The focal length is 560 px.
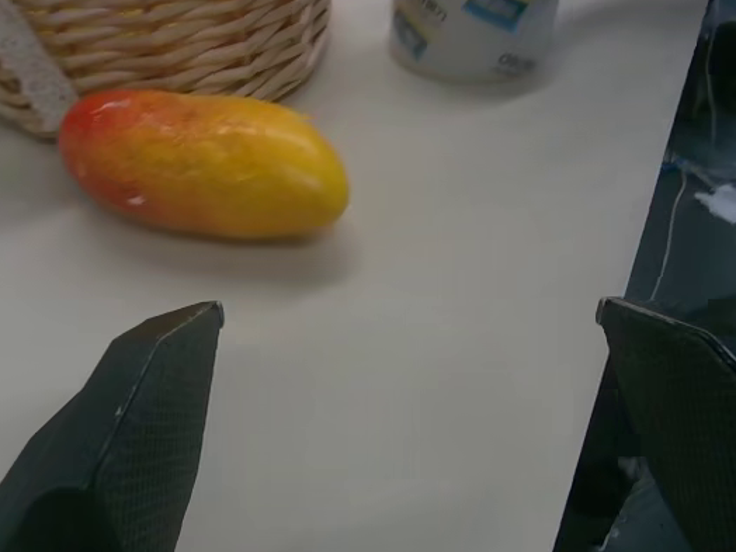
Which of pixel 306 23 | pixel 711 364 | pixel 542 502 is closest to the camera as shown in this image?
pixel 711 364

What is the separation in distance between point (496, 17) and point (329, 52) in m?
0.10

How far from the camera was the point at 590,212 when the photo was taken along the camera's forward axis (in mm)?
232

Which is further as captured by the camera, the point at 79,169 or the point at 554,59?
the point at 554,59

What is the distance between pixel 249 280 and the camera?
0.660ft

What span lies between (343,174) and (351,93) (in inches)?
4.39

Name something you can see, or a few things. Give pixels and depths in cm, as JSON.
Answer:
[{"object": "round tan woven wicker basket", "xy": [153, 17], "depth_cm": 20.3}]

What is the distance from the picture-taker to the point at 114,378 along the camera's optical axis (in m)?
0.07

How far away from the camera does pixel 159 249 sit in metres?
0.21

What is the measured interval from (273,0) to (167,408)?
0.20 m

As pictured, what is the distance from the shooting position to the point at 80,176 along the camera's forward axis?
0.20 m

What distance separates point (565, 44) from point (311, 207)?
0.735 feet

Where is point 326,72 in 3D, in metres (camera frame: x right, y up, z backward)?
(-0.023, 0.111, -0.301)

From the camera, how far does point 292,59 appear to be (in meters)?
0.26

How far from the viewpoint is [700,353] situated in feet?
0.25

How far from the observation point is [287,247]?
21.2cm

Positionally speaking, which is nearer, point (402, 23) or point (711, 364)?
point (711, 364)

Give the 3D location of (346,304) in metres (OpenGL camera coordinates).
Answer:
(-0.008, -0.010, -0.195)
